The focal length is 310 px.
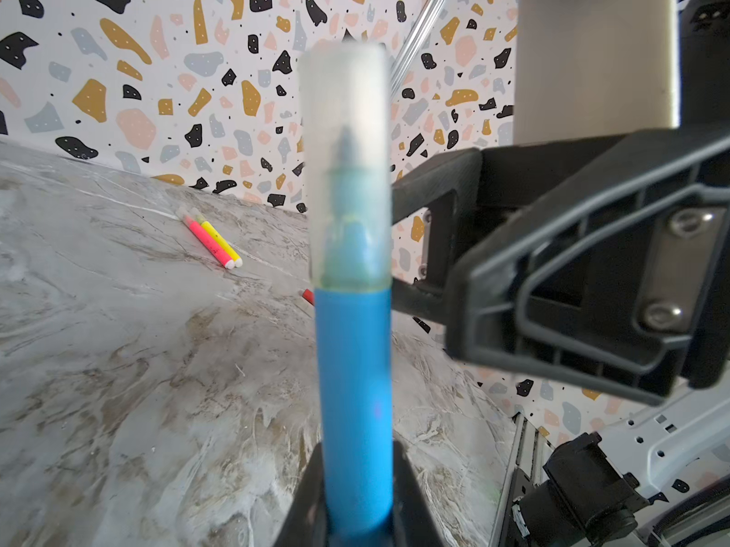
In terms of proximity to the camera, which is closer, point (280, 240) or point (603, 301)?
point (603, 301)

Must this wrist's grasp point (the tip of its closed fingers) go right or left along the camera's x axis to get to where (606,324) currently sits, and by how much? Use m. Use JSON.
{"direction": "right", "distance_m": 0.068}

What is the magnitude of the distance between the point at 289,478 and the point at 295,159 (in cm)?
68.7

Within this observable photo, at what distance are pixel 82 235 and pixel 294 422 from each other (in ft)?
1.03

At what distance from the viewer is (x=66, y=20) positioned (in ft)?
1.34

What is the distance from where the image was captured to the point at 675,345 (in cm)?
8.1

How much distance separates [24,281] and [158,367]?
0.442 feet

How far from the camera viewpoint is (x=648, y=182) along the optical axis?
0.07m

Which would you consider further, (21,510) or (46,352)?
(46,352)

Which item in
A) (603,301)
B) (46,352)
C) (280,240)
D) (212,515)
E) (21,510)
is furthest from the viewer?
(280,240)

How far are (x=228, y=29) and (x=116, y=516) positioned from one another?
631 millimetres

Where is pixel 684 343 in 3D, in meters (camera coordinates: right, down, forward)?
(0.086, 0.018, 0.082)

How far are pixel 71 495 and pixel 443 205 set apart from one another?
0.897ft

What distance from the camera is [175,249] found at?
0.43 meters

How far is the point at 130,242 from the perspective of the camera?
1.278 feet

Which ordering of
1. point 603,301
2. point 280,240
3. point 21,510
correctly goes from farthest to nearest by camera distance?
1. point 280,240
2. point 21,510
3. point 603,301

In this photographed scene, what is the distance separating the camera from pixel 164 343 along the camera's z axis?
1.013ft

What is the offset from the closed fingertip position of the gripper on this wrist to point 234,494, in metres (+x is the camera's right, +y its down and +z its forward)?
(-0.104, 0.111, 0.148)

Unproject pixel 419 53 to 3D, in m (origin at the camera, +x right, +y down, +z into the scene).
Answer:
(0.141, -0.530, 0.820)

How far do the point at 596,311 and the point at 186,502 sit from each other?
0.911 ft

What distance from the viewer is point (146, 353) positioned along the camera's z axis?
0.29 m

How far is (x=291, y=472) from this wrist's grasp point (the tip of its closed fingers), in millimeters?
234

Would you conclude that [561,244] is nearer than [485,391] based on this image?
Yes

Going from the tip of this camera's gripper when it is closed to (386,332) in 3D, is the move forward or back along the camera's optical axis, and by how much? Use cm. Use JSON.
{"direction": "back", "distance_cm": 3.2}

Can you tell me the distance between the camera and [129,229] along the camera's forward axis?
41.0 cm

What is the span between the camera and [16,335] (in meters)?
0.24

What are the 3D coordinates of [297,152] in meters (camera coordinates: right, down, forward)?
(-0.167, -0.279, 0.778)
